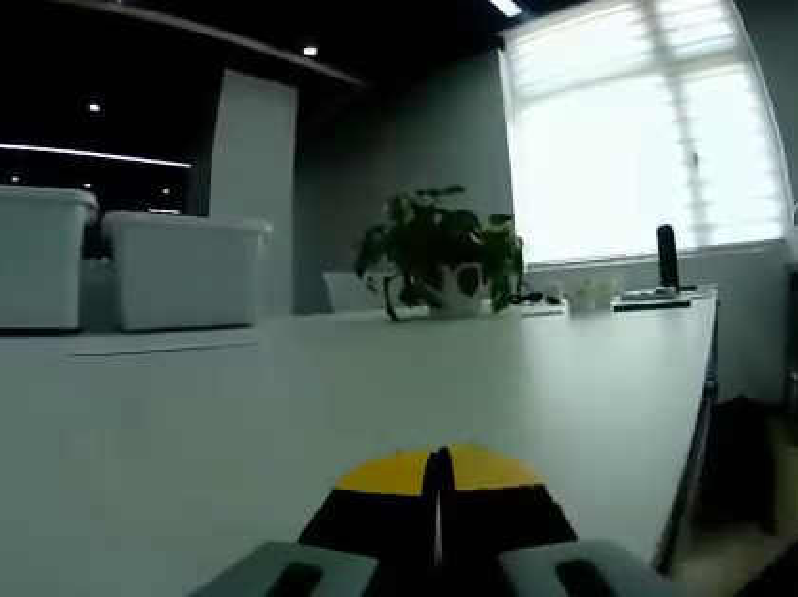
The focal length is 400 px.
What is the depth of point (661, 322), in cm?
55.3
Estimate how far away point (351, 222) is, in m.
3.414
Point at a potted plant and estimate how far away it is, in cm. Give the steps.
Location: (441, 253)
Edge pixels: (358, 253), (520, 248)
Size in the image = √((520 - 358)² + (253 - 248)²) = 162 px
Real size ≈ 39.9 cm
Depth = focal length × real size / size in the image = 400 × 39.9 / 162 = 98.5 cm
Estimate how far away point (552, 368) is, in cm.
34.1
